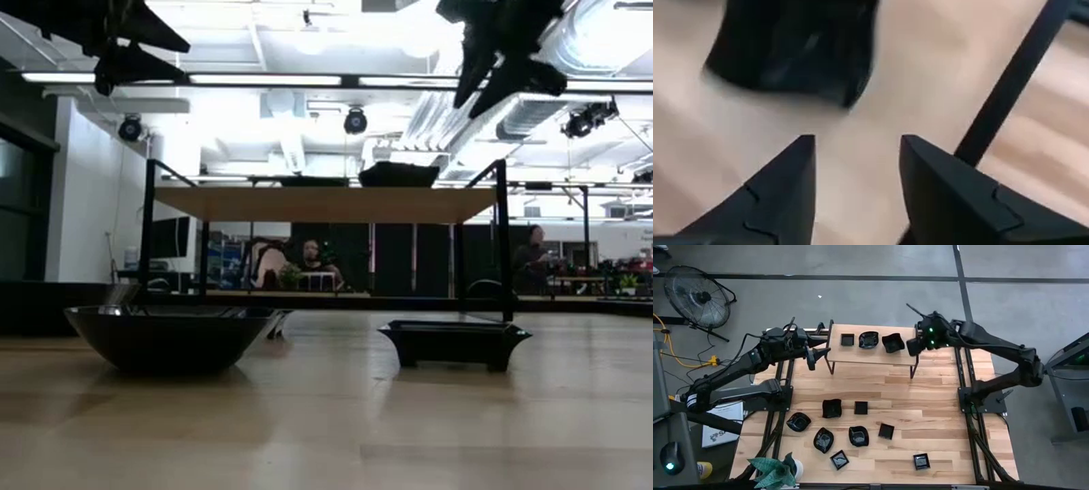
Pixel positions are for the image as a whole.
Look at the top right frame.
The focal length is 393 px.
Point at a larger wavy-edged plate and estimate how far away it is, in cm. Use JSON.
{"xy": [799, 28], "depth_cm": 22.3}
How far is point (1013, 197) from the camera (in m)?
0.069
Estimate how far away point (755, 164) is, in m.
0.227
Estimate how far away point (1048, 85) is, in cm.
33.6
